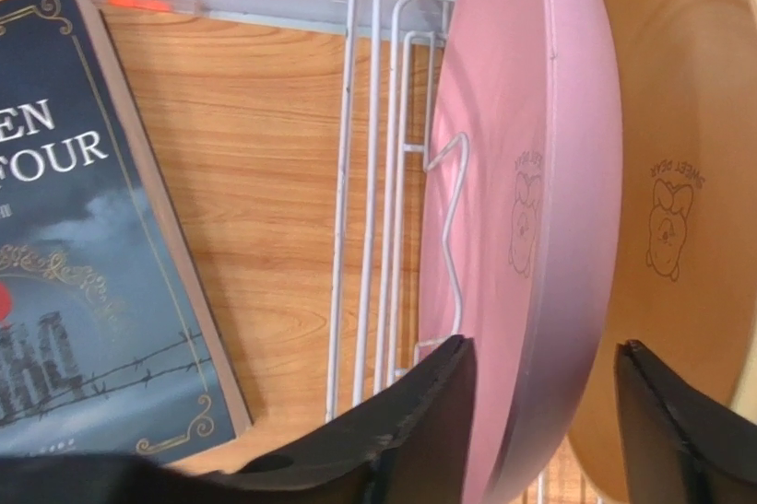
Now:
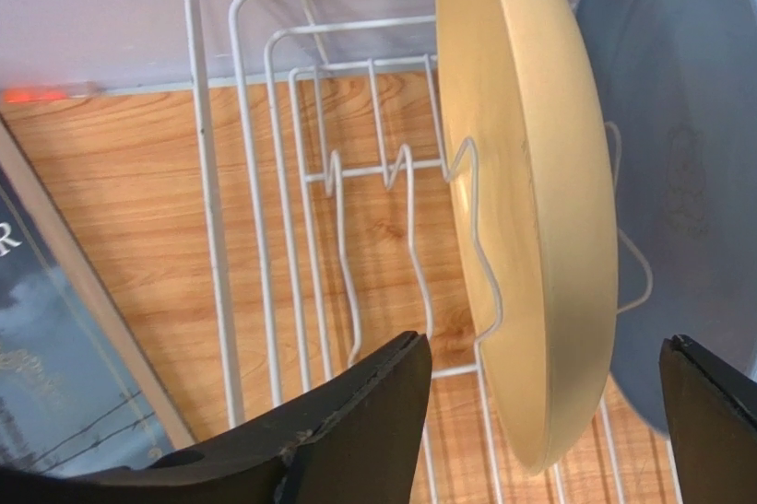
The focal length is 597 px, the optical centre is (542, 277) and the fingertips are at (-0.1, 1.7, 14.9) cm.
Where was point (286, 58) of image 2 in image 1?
[406, 19]
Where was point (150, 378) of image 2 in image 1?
[209, 320]
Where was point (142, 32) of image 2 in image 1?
out of view
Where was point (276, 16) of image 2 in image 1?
out of view
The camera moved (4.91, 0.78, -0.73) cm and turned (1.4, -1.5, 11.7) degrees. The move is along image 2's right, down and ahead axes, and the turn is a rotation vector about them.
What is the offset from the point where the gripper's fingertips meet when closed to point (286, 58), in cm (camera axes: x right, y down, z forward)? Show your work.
In image 1: (406, 19)
Lens distortion: small
Corrected for the turn = (406, 19) rotated by (-1.4, 1.5, -11.7) degrees = (376, 68)
Parallax in x = 376 - 286 = 90 px
Pixels from centre = 376 - 542 = -166 px
Depth = (focal length * move right - pixels from centre * move ahead) / parallax = (597 * 4.91 - (-166) * (-0.73)) / 90 = (2931.27 - 121.18) / 90 = 2810.09 / 90 = 31.2 cm
Right of the camera ~ -13.5 cm
Down from the camera ~ -11.6 cm
Offset = (right, down, depth) - fingertips = (-13.5, -11.6, 31.2) - (-0.1, 1.7, 14.9) = (-13.4, -13.3, 16.3) cm
Between the fingers? no
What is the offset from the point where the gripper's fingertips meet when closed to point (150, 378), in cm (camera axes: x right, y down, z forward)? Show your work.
In image 1: (209, 320)
Lens distortion: small
Corrected for the turn = (209, 320) rotated by (-1.4, 1.5, -11.7) degrees = (245, 398)
Parallax in x = 245 - 150 = 95 px
Pixels from centre = 245 - 542 = -297 px
Depth = (focal length * move right - pixels from centre * move ahead) / parallax = (597 * 4.91 - (-297) * (-0.73)) / 95 = (2931.27 - 216.81) / 95 = 2714.46 / 95 = 28.6 cm
Right of the camera ~ -19.1 cm
Down from the camera ~ 4.9 cm
Offset = (right, down, depth) - fingertips = (-19.1, 4.9, 28.6) - (-0.1, 1.7, 14.9) = (-19.0, 3.2, 13.7) cm
Between the fingers? no
